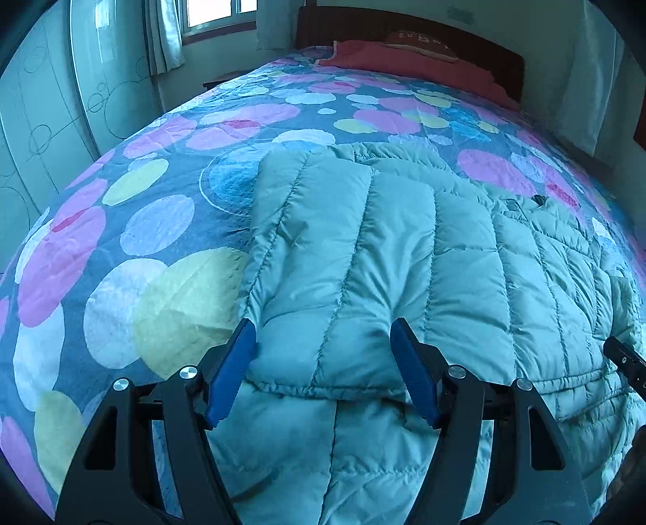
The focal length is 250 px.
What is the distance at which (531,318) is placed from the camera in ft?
0.35

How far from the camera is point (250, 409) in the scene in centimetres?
9.3

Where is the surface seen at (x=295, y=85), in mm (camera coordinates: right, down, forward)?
(-73, -469, 546)

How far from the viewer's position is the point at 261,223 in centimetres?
15.3

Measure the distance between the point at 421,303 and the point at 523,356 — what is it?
0.07m

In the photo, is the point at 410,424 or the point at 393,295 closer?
the point at 410,424

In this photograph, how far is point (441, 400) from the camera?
0.06 meters

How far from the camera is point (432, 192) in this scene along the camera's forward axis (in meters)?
0.18

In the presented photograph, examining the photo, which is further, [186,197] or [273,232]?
[186,197]

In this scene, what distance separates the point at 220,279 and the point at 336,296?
0.09 m

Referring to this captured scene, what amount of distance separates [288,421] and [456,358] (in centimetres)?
8.2

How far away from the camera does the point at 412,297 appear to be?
126mm

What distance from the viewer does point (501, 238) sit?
15.5 centimetres

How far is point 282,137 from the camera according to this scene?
308 millimetres

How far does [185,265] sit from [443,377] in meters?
0.18

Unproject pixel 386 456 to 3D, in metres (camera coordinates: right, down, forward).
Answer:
(0.028, 0.085, 0.081)
